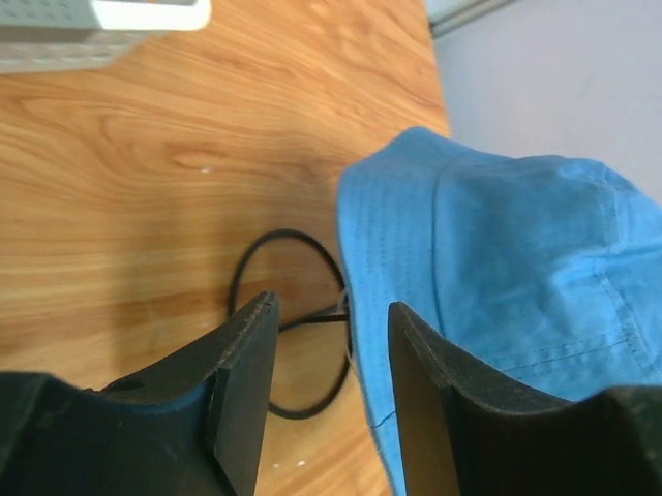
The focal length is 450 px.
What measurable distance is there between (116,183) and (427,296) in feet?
0.583

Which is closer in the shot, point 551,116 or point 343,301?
point 343,301

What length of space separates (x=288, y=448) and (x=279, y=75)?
11.79 inches

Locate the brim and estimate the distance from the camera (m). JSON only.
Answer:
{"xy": [530, 259], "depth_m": 0.195}

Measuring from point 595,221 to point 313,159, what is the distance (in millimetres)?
258

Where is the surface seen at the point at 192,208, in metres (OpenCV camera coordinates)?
(-0.088, -0.025, 0.285)

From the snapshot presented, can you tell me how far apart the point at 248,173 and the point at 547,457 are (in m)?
0.310

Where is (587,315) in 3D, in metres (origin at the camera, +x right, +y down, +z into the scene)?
(0.108, 0.029, 0.186)

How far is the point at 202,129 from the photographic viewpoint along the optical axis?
0.997 ft

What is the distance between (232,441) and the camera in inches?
3.44

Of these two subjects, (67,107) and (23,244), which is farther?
(67,107)

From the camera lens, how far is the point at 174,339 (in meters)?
0.258

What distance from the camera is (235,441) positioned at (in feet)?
0.292

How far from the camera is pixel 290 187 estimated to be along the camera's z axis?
0.370 m

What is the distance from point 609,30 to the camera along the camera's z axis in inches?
26.61

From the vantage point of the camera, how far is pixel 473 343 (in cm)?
20.1

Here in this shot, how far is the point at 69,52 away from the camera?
206 mm
